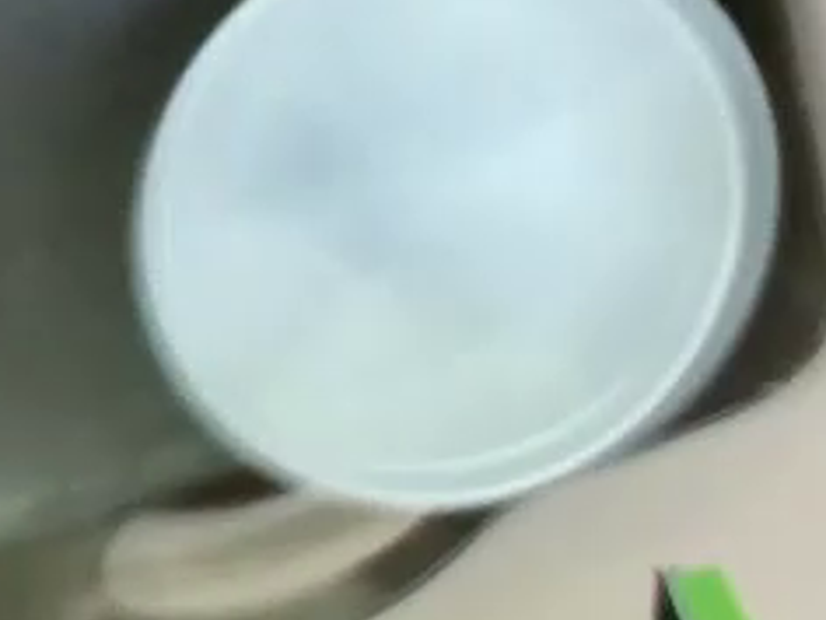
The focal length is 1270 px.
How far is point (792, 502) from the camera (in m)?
0.332
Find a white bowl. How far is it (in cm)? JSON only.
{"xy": [453, 232], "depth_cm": 28.8}
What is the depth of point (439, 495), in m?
0.296
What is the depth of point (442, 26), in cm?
27.6
